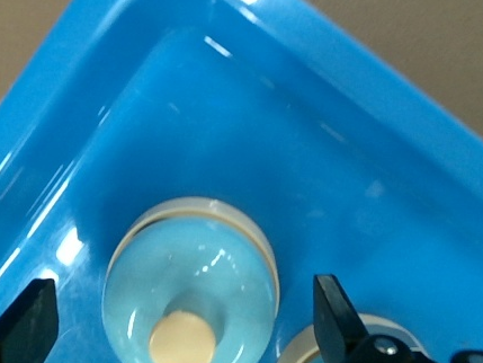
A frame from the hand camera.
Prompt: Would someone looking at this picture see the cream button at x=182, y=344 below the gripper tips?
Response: yes

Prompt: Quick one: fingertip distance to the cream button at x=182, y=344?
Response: ~3.2cm

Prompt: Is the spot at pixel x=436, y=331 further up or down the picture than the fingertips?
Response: down

